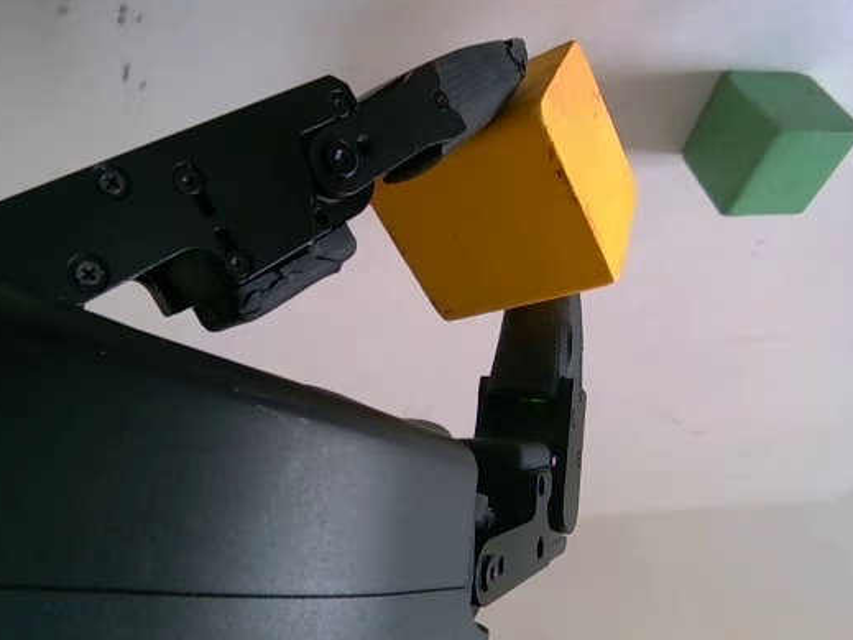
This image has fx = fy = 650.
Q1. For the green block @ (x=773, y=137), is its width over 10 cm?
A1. No

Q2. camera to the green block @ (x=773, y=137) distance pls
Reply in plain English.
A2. The green block @ (x=773, y=137) sits about 25.8 cm away.

